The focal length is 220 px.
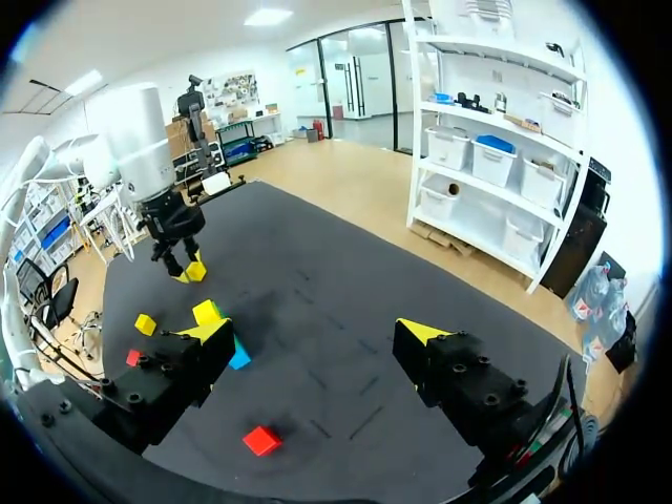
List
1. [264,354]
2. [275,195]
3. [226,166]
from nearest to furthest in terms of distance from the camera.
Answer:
[264,354], [275,195], [226,166]

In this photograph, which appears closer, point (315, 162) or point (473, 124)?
point (473, 124)

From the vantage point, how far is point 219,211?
663mm

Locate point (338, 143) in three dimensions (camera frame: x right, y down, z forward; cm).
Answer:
(30.0, -183.7, 372.5)

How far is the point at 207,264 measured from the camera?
471 mm

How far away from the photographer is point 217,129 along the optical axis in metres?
3.12

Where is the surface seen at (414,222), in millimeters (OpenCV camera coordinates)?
(727, -179, 1645)

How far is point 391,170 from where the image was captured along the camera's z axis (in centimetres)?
258.4

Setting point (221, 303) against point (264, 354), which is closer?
point (264, 354)

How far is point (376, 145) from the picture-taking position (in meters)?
3.34

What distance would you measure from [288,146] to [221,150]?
1443mm

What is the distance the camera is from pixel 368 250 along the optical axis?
451mm

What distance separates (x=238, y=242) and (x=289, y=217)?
14.6 cm

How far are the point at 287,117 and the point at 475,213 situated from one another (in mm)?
3953

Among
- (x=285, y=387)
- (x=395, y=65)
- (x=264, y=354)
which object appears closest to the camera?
(x=285, y=387)

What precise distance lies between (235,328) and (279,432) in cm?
18.9

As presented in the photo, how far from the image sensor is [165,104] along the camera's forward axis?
237.1cm

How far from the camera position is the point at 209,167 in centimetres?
240.7

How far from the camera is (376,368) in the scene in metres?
0.26

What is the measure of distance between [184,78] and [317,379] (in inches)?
166.76

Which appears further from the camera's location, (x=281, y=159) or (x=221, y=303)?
(x=281, y=159)

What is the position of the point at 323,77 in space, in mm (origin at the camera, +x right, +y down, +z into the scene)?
(34, -3019, 3167)

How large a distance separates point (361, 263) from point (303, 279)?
0.12 meters
